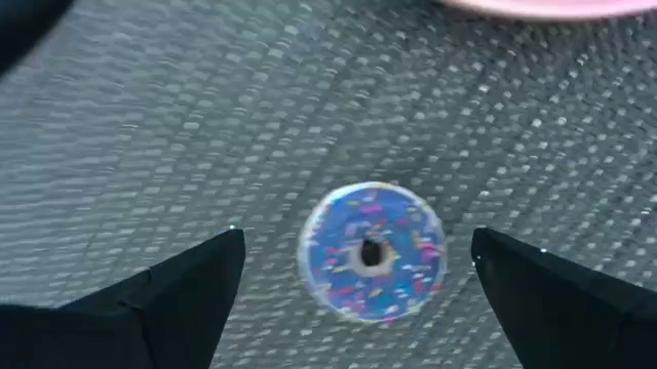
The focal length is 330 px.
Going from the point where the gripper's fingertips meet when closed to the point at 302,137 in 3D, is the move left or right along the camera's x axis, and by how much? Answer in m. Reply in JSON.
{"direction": "left", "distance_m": 0.021}

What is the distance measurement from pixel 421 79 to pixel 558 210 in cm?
7.0

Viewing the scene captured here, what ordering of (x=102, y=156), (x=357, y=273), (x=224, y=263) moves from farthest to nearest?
(x=102, y=156)
(x=357, y=273)
(x=224, y=263)

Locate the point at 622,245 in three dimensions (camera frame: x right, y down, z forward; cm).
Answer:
(10.5, 2.1, 11.8)

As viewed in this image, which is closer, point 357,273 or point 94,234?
point 357,273

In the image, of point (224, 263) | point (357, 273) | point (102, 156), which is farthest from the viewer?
point (102, 156)

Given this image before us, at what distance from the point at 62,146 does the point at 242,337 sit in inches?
4.41

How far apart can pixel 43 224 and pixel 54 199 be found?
1.3 cm

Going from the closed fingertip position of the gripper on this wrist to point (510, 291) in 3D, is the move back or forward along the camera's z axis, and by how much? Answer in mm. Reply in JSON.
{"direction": "back", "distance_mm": 23}

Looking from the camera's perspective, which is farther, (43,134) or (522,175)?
(43,134)

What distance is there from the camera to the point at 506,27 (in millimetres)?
119

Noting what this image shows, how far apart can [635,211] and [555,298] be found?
0.252 ft

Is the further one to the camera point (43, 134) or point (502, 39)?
point (43, 134)

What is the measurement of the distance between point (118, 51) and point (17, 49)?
4.6 centimetres

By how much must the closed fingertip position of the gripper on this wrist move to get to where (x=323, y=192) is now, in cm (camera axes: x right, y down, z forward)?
(-1.3, -1.7, 2.0)

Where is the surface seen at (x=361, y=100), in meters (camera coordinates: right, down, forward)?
(0.012, -0.033, 0.126)

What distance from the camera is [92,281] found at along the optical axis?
0.142 m

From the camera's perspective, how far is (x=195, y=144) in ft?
0.439

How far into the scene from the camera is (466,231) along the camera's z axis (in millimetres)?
124

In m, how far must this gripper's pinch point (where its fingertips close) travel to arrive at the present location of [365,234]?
0.005

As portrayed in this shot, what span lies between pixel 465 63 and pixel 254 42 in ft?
0.264

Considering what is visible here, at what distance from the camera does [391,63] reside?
0.124m

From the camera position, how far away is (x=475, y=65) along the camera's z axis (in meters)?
0.121

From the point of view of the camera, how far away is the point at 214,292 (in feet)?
0.280

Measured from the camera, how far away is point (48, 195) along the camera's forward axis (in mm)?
143

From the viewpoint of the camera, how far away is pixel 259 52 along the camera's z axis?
129 mm

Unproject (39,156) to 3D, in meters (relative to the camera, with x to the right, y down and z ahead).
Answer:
(-0.126, -0.014, 0.142)
